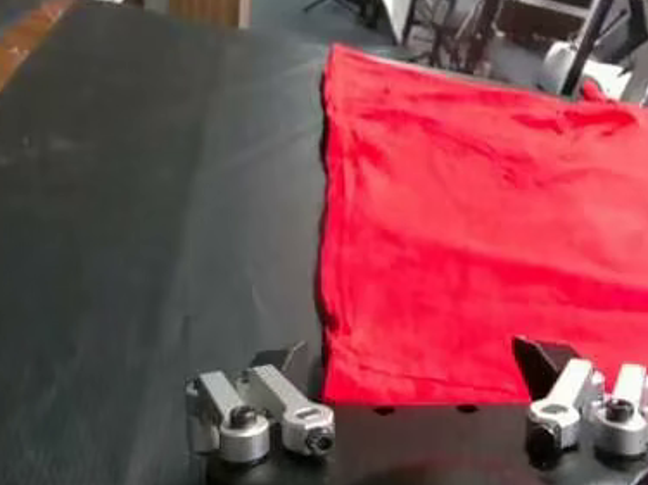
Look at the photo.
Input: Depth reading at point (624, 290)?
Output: 0.341 metres
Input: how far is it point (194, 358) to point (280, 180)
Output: 0.157 metres
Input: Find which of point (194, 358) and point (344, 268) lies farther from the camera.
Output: point (344, 268)
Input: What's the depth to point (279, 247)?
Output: 0.329 metres
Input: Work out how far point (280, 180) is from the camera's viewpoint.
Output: 0.382 metres
